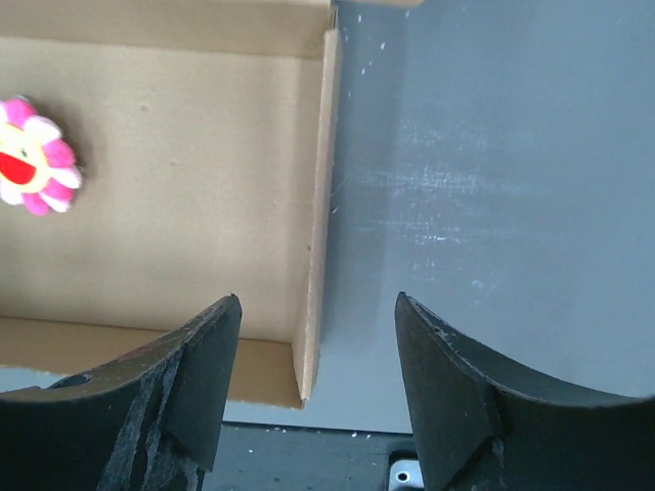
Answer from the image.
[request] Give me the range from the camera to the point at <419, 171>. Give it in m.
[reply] 0.24 meters
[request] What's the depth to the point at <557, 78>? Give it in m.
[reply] 0.22 meters
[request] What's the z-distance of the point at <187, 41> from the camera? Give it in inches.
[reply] 9 inches
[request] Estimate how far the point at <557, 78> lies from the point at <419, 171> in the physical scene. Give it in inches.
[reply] 4 inches
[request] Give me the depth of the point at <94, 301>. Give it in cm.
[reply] 27 centimeters
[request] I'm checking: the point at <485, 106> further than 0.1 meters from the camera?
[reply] yes
